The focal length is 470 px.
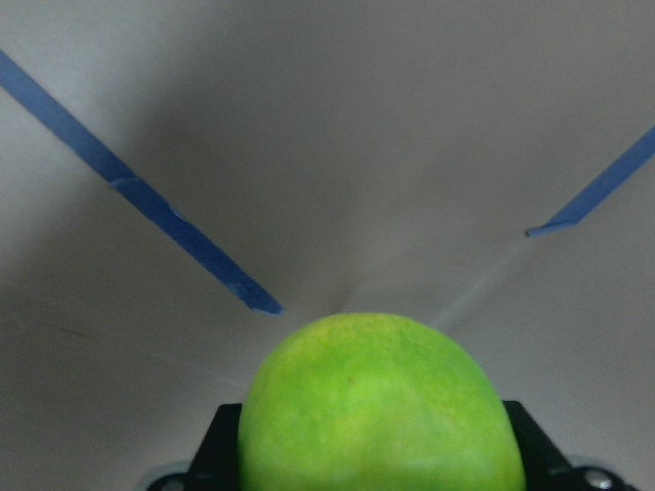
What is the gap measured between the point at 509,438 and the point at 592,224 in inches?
4.46

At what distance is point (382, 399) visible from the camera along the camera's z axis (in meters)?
0.136

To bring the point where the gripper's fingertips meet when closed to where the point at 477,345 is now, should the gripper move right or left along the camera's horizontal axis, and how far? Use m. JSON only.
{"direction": "right", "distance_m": 0.053}

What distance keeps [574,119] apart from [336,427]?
6.03 inches

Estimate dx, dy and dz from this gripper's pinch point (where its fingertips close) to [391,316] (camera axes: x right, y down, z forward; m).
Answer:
(0.010, -0.032, 0.017)

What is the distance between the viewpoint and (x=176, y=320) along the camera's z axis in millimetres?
197

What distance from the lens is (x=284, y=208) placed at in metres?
0.190

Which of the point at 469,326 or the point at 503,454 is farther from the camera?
the point at 469,326

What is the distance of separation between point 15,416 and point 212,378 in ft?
0.276

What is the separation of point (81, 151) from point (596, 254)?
0.214 metres

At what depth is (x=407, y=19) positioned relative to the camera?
179mm

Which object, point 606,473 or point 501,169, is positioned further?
point 501,169

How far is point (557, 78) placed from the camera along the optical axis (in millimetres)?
188

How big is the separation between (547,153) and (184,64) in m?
0.147

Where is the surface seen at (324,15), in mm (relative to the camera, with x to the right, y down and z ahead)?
(-2, -86, 176)

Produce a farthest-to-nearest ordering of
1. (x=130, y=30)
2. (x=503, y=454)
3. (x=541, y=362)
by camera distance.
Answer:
(x=541, y=362)
(x=130, y=30)
(x=503, y=454)

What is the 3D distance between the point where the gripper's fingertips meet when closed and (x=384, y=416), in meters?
0.029

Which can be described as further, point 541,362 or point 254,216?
point 541,362

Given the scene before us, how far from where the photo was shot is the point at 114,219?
0.186m

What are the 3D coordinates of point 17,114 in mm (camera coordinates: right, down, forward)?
(-116, -49, 175)

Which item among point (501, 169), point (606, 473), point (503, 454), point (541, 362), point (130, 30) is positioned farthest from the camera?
point (541, 362)

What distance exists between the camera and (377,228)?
195 mm

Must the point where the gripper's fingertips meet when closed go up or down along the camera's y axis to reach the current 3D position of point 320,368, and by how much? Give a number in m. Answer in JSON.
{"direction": "up", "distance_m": 0.020}

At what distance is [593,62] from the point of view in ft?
0.616

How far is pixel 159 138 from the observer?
181 millimetres

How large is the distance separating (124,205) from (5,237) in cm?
4.8

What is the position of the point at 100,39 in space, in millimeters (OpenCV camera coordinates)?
(-83, -76, 172)
